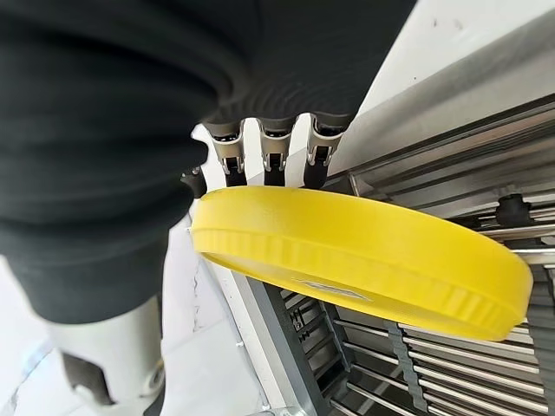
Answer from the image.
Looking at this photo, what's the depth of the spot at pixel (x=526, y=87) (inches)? 4.2 inches
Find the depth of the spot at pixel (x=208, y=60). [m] 0.055 metres
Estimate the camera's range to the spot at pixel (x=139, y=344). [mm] 72 millimetres
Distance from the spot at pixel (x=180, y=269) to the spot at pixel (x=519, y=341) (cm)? 36.9 centimetres
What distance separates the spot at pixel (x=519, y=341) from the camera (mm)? 196 millimetres
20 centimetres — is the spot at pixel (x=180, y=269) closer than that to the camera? no
